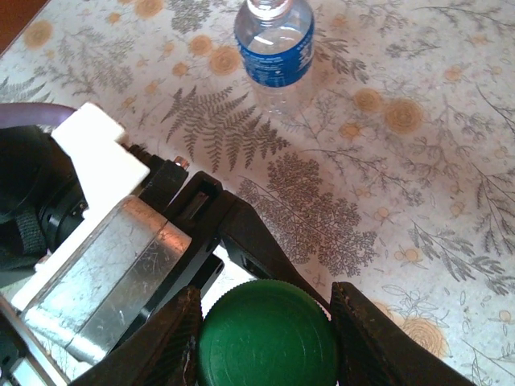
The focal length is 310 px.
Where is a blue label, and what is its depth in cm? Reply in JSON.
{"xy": [276, 70], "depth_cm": 25.0}
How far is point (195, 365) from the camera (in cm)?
8.1
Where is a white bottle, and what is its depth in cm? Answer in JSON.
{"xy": [274, 30], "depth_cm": 22.8}
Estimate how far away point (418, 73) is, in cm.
33.0
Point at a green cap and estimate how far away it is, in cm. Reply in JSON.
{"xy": [267, 335], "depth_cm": 7.8}
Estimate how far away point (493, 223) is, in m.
0.29
